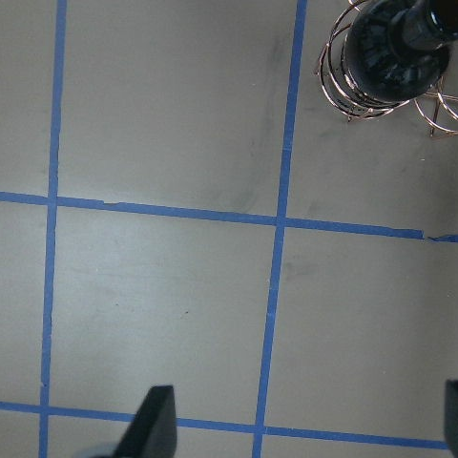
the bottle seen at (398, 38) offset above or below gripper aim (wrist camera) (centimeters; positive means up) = 16
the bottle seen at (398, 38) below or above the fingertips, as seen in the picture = above
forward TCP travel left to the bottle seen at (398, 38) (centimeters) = 12
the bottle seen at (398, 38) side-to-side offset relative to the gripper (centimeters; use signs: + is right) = 6
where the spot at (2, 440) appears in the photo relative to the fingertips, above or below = below
